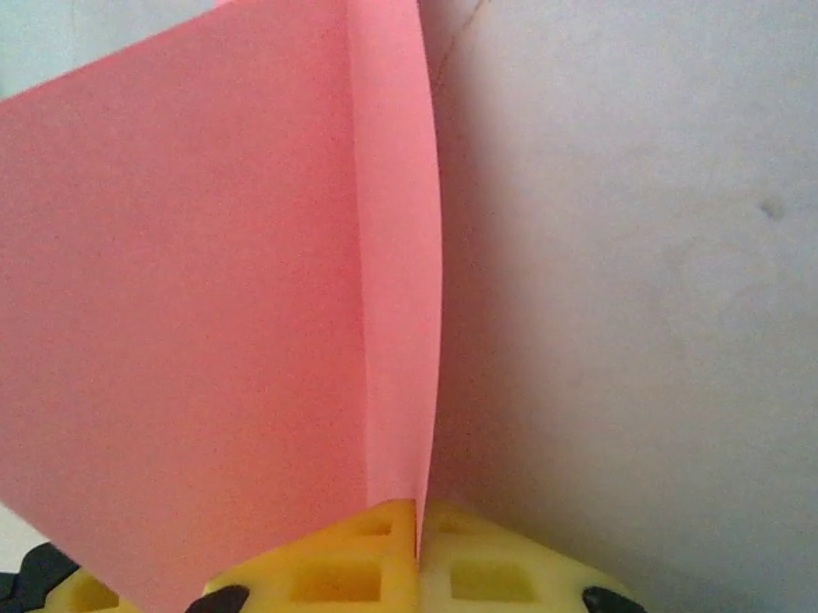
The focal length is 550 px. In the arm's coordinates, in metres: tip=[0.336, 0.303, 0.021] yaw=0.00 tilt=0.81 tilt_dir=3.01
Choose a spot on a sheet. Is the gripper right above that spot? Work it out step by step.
Sheet: at (217, 277)
Where the gripper would land: (447, 505)
Gap right in the picture ≈ -0.037 m
Gap up in the picture ≈ 0.040 m
Picture right, in the arm's axes = (cos(yaw), sin(yaw)) = (cos(0.00), sin(0.00)) = (1.000, 0.000)
Picture up, in the arm's axes = (-sin(yaw), cos(yaw)) = (0.000, 1.000)
Move = gap right * picture right + gap up * picture up = -0.037 * (1.000, 0.000) + 0.040 * (0.000, 1.000) = (-0.037, 0.040) m
Target = tip + move = (0.336, 0.303) + (-0.037, 0.040) = (0.299, 0.343) m
Distance to move = sqrt((-0.037)^2 + 0.040^2) = 0.054 m
Lined up (within 0.02 m)? 0.054 >= 0.02, so no
